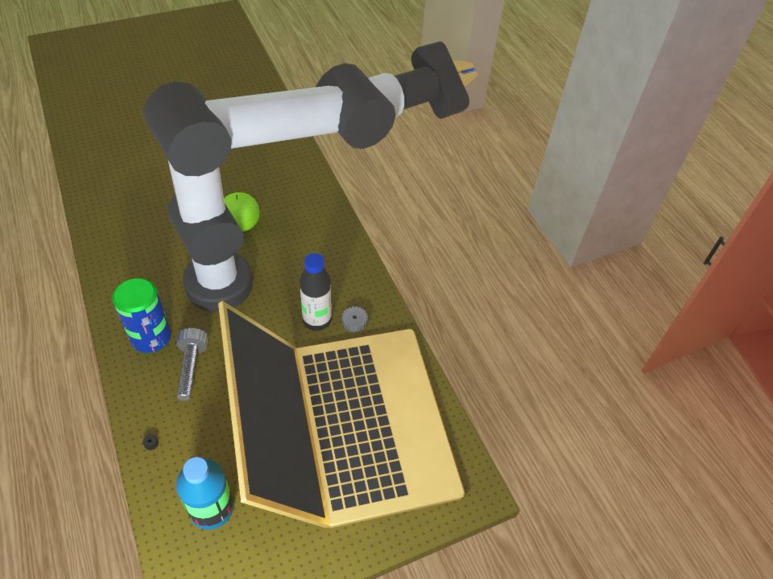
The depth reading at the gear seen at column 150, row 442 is 1023 mm.
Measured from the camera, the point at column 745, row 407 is 2208 mm away.
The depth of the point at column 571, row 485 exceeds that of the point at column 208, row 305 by 846 mm.
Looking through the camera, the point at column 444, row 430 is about 1061 mm away.
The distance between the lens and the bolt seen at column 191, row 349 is 1103 mm.
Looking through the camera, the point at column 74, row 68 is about 1584 mm away.
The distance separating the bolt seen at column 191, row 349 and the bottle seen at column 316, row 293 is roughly 220 mm.
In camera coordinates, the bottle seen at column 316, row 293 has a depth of 1094 mm.
